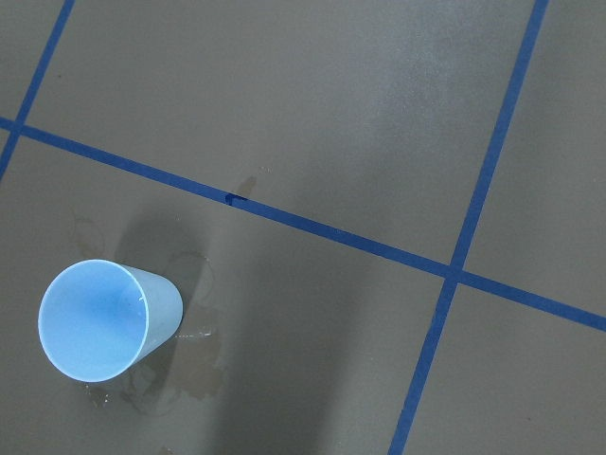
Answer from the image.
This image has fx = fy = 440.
[INFO] line length point (553, 318) to point (316, 438) (cm): 20.1
[INFO] point (424, 136) camera range (cm): 35.0
[INFO] camera depth of point (36, 354) (cm): 36.8
[INFO] point (553, 318) z distance from camera (cm): 32.6
[INFO] camera range to point (305, 113) (cm): 36.2
[INFO] d(point (424, 136), point (305, 113)) (cm): 9.9
[INFO] point (316, 438) depth (cm): 33.6
